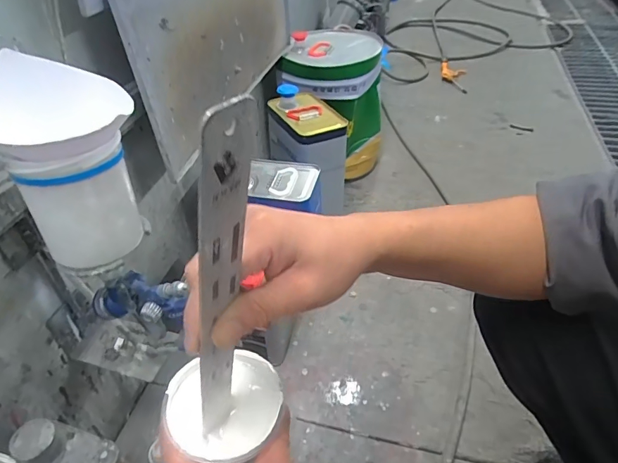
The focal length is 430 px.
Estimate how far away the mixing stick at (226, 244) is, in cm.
24.7
